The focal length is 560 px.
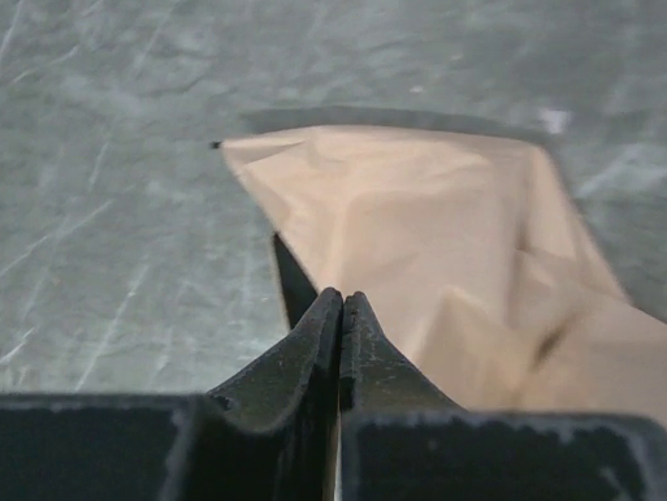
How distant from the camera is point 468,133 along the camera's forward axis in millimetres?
256

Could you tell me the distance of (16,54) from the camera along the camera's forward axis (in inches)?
12.20

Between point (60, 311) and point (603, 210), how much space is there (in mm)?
305

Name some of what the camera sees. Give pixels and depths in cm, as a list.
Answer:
- tan fabric [431, 215]: 26.8 cm

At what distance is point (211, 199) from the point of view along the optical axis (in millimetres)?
299

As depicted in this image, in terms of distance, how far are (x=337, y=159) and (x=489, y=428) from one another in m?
0.23

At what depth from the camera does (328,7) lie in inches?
10.21

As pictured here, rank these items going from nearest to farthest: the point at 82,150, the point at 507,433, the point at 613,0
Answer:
the point at 507,433
the point at 613,0
the point at 82,150

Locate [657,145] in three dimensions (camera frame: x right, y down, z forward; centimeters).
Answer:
(14.2, -4.6, 23.5)

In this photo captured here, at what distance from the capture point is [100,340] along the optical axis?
13.42 inches

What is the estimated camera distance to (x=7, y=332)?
0.36 meters

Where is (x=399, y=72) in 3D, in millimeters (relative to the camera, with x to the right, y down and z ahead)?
(31, -83, 257)

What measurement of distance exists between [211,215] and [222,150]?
0.139 ft

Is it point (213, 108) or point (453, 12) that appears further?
point (213, 108)

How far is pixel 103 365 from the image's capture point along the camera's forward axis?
34.4 centimetres

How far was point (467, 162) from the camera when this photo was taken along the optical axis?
0.25 m

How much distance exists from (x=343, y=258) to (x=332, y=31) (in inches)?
4.22

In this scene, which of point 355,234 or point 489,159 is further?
point 355,234
